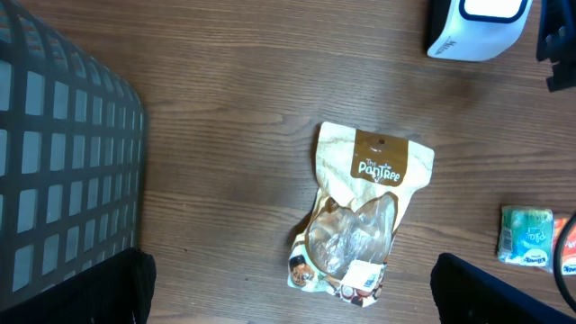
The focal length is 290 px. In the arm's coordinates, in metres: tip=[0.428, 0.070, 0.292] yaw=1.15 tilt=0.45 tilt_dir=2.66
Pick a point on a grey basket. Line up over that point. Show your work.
Grey basket: pixel (73, 117)
Going straight down, the gripper lands at: (282, 185)
Gap right in the image ≈ -0.162 m
Gap up in the image ≈ 0.066 m
Image right, in the arm's axes = (cos(yaw), sin(yaw)) = (cos(1.15), sin(1.15)) = (0.408, 0.913)
Image up, in the arm's axes = (-sin(yaw), cos(yaw)) = (-0.913, 0.408)
Move = gap right × image right + gap up × image up = -0.162 × (0.408, 0.913) + 0.066 × (-0.913, 0.408) = (-0.126, -0.121) m
New position = tip + move = (0.428, 0.070) + (-0.126, -0.121) = (0.302, -0.051) m
Length of the move = √((-0.126)² + (-0.121)²) = 0.175 m
Lined up already (within 0.02 m)? 0.175 ≥ 0.02, so no
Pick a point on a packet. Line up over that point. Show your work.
Packet: pixel (373, 166)
Going straight down, the gripper lands at: (282, 185)
Gap right in the image ≈ 0.109 m
Gap up in the image ≈ 0.028 m
Image right, in the arm's axes = (cos(yaw), sin(yaw)) = (cos(1.15), sin(1.15)) = (0.408, 0.913)
Image up, in the arm's axes = (-sin(yaw), cos(yaw)) = (-0.913, 0.408)
Move = gap right × image right + gap up × image up = 0.109 × (0.408, 0.913) + 0.028 × (-0.913, 0.408) = (0.019, 0.111) m
New position = tip + move = (0.428, 0.070) + (0.019, 0.111) = (0.447, 0.181) m
Length of the move = √(0.019² + 0.111²) = 0.113 m
Lined up already (within 0.02 m)? 0.113 ≥ 0.02, so no
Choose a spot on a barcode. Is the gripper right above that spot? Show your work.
Barcode: pixel (507, 233)
Going straight down, the gripper lands at: (282, 185)
Gap right in the image ≈ 0.296 m
Gap up in the image ≈ -0.060 m
Image right, in the arm's axes = (cos(yaw), sin(yaw)) = (cos(1.15), sin(1.15)) = (0.408, 0.913)
Image up, in the arm's axes = (-sin(yaw), cos(yaw)) = (-0.913, 0.408)
Move = gap right × image right + gap up × image up = 0.296 × (0.408, 0.913) + (-0.060) × (-0.913, 0.408) = (0.176, 0.246) m
New position = tip + move = (0.428, 0.070) + (0.176, 0.246) = (0.604, 0.316) m
Length of the move = √(0.176² + 0.246²) = 0.302 m
Lined up (within 0.02 m)? 0.302 ≥ 0.02, so no
